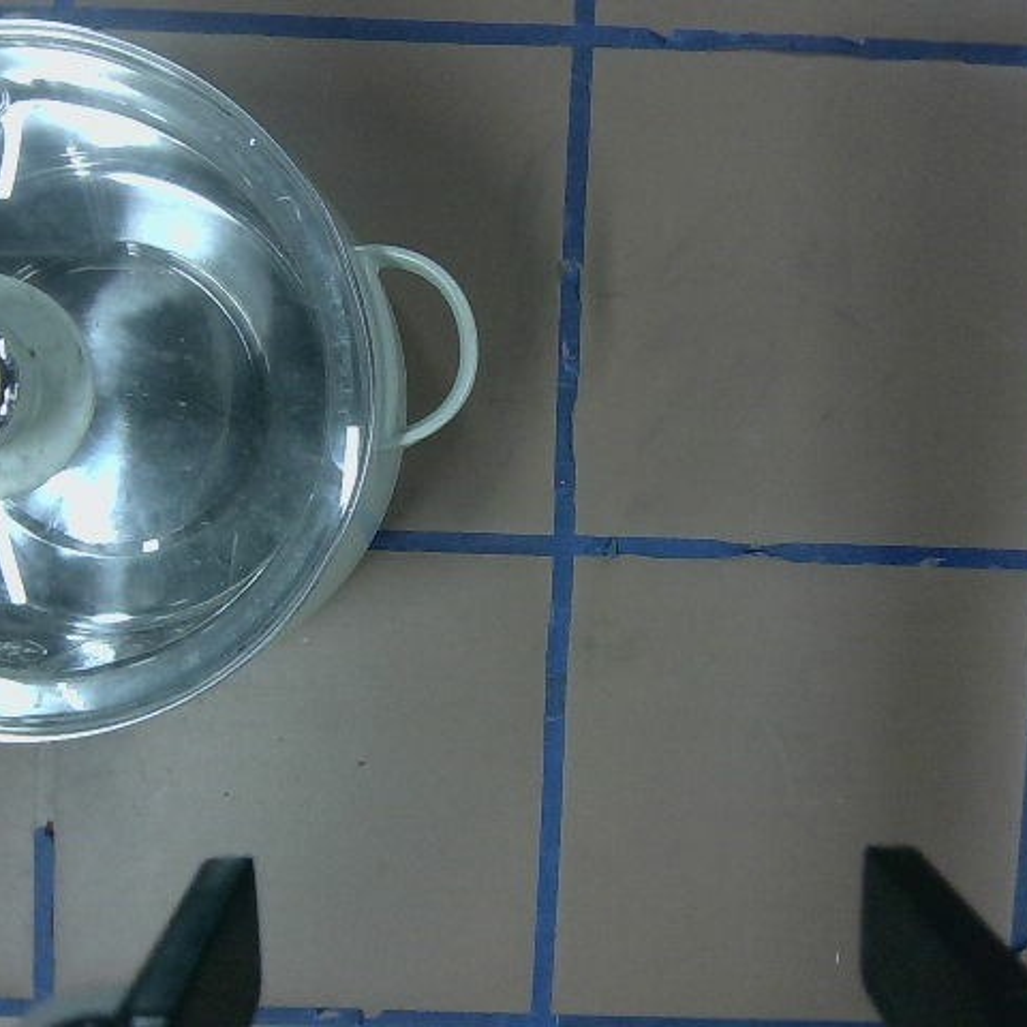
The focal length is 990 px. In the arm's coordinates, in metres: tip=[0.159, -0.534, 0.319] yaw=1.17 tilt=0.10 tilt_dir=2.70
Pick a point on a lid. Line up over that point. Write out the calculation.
Lid: pixel (82, 362)
Spot straight below the gripper: (505, 638)
Offset right in the image ~ -0.134 m
Offset up in the image ~ 0.109 m
Image right, in the arm's axes = (cos(yaw), sin(yaw)) = (cos(1.17), sin(1.17)) = (0.390, 0.921)
Image up, in the arm's axes = (-sin(yaw), cos(yaw)) = (-0.921, 0.390)
Move = offset right * image right + offset up * image up = -0.134 * (0.390, 0.921) + 0.109 * (-0.921, 0.390) = (-0.153, -0.081) m
Target = tip + move = (0.159, -0.534) + (-0.153, -0.081) = (0.006, -0.615) m
Length of the move = sqrt((-0.153)**2 + (-0.081)**2) = 0.173 m
Lined up to begin with (within 0.02 m)? 0.173 >= 0.02, so no
